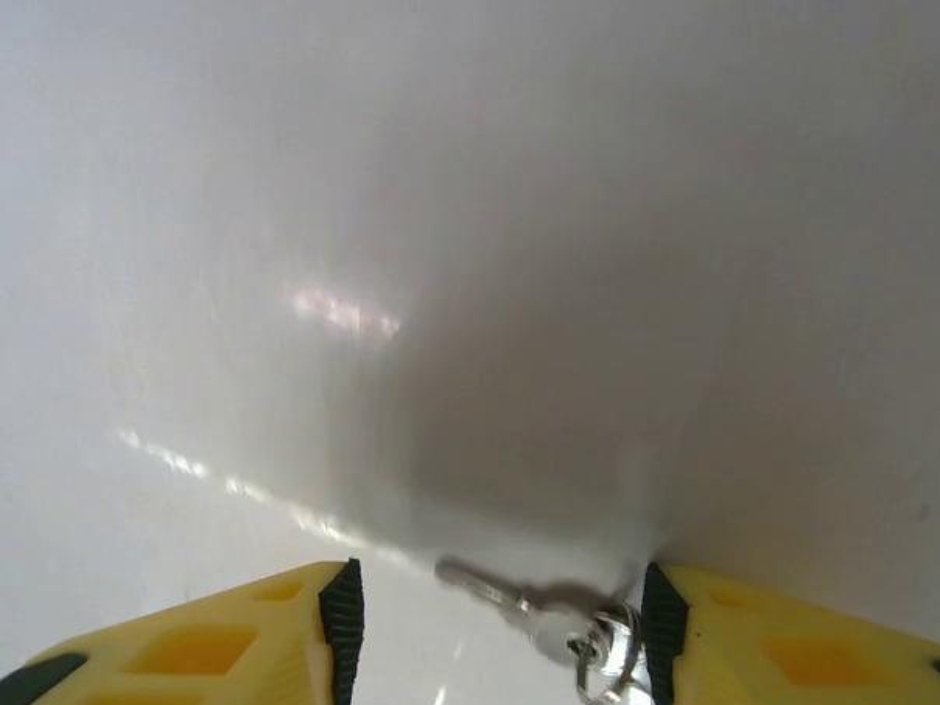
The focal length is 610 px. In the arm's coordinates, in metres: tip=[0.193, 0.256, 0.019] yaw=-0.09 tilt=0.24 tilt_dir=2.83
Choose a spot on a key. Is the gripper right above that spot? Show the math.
Key: pixel (562, 631)
Where the gripper would land: (511, 570)
Gap right in the image ~ 0.009 m
Gap up in the image ~ -0.011 m
Image right, in the arm's axes = (cos(yaw), sin(yaw)) = (cos(-0.09), sin(-0.09)) = (0.996, -0.090)
Image up, in the arm's axes = (-sin(yaw), cos(yaw)) = (0.090, 0.996)
Move = gap right * image right + gap up * image up = 0.009 * (0.996, -0.090) + (-0.011) * (0.090, 0.996) = (0.008, -0.012) m
Target = tip + move = (0.193, 0.256) + (0.008, -0.012) = (0.201, 0.244) m
Distance to move = sqrt(0.008**2 + (-0.012)**2) = 0.014 m
Lined up (within 0.02 m)? 0.014 < 0.02, so yes
